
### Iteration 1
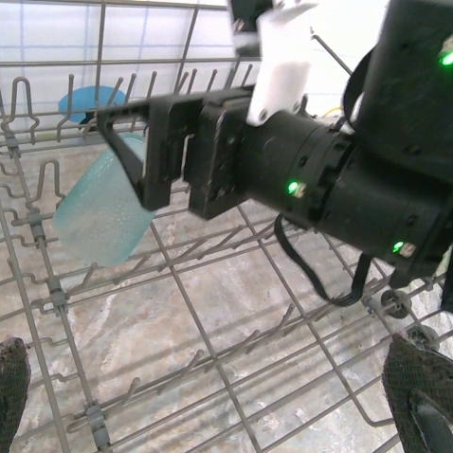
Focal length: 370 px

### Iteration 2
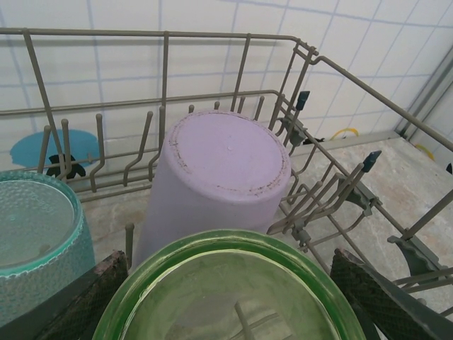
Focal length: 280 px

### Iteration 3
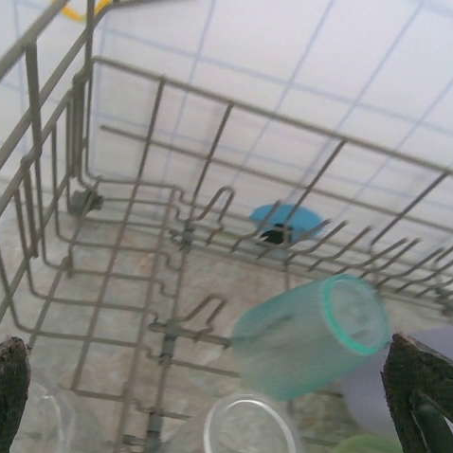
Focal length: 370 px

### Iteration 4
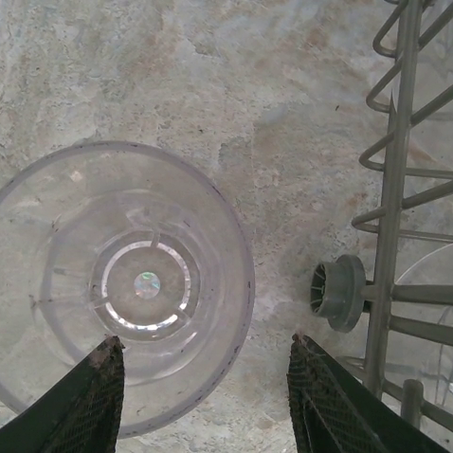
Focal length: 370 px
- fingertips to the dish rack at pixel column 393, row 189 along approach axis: 2 inches.
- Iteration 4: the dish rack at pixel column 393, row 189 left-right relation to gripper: Right.
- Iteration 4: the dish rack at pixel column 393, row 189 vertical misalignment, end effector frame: Up: 1 inch.
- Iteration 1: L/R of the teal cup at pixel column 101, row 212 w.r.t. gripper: Left.
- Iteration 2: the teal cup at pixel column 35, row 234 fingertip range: 3 inches.
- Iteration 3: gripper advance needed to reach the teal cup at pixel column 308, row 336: 4 inches.
